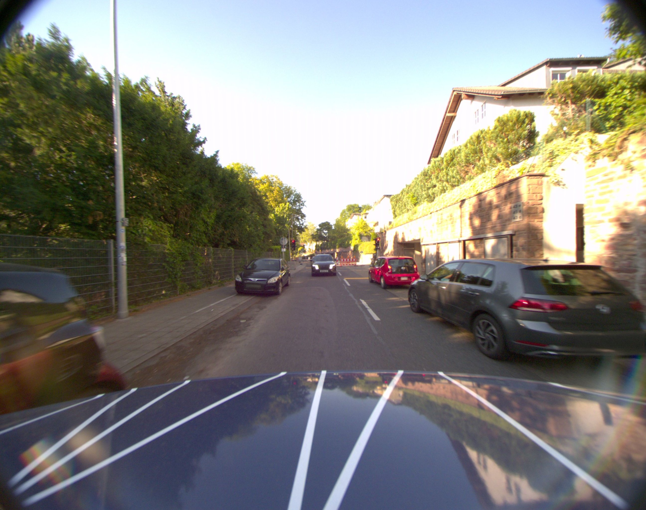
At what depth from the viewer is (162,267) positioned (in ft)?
25.0

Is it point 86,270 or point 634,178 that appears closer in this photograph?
point 634,178

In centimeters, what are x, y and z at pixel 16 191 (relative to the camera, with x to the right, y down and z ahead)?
(-697, -149, 513)

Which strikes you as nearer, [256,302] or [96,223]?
[96,223]

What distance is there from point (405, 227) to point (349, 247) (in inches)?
1507

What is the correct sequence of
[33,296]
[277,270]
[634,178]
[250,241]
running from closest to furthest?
1. [33,296]
2. [634,178]
3. [277,270]
4. [250,241]

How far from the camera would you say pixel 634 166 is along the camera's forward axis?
446 cm

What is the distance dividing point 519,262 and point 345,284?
7470mm

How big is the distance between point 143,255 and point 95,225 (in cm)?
152

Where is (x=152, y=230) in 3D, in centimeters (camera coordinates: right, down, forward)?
(-533, -85, 704)

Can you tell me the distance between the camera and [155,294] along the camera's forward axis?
24.0ft

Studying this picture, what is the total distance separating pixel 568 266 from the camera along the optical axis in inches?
280

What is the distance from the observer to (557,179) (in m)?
6.86

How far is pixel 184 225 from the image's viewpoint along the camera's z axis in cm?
952

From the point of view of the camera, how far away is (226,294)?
9.74 metres

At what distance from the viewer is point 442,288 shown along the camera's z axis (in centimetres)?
462

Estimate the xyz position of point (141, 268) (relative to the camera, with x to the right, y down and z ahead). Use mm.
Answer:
(-5829, 362, 7229)

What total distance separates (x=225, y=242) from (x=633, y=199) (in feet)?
45.4

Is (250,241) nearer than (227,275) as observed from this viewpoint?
No

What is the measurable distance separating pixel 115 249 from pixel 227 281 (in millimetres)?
7249

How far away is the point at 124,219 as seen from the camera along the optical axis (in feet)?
20.3

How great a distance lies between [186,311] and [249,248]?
1081 cm

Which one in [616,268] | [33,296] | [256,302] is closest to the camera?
[33,296]
